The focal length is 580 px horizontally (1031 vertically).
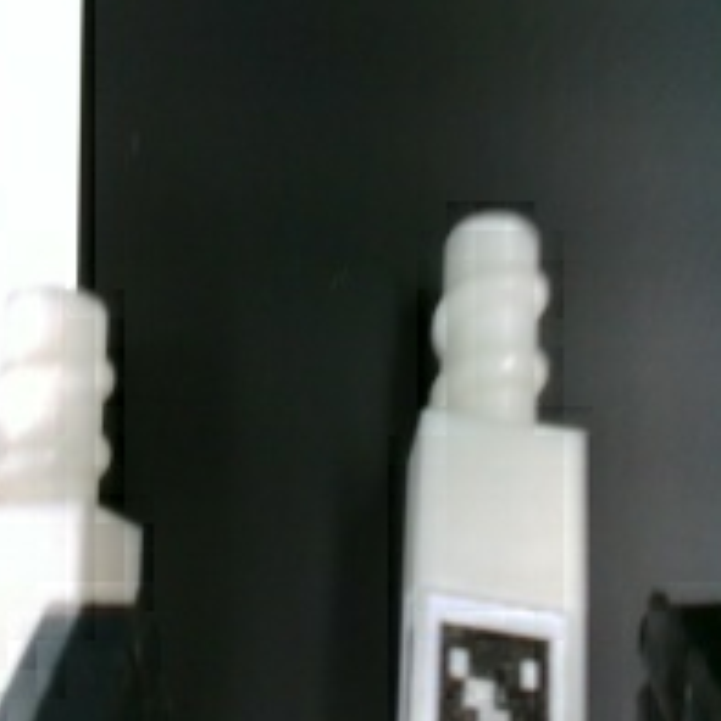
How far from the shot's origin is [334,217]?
0.146 metres

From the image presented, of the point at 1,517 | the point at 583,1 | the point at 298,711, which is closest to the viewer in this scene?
the point at 1,517

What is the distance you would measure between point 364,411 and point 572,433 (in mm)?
50

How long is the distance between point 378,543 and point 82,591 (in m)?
0.062

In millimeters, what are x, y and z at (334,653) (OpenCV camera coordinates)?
(-6, 37, 132)

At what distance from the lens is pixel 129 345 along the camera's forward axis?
14.1cm

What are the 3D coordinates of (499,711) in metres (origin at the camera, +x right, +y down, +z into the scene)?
(0.024, 0.034, 0.101)

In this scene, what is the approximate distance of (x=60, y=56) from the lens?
15.0cm

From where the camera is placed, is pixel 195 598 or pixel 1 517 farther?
pixel 195 598

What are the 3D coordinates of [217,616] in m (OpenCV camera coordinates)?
(-0.033, 0.033, 0.133)

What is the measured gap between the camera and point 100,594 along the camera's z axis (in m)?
0.115

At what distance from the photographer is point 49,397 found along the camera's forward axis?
115mm

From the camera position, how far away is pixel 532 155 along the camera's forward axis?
5.85 inches

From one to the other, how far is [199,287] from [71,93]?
4.5 cm

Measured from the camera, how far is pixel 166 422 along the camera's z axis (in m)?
0.139

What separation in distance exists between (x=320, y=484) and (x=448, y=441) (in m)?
0.040

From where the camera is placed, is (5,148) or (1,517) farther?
(5,148)

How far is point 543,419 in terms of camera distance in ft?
0.459

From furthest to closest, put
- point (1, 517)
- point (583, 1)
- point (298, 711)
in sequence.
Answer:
point (583, 1) → point (298, 711) → point (1, 517)

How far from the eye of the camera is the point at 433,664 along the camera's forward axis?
0.103 m

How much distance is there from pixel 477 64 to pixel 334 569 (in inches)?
3.23

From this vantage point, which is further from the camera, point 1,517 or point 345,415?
point 345,415

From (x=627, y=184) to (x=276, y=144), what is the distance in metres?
0.090
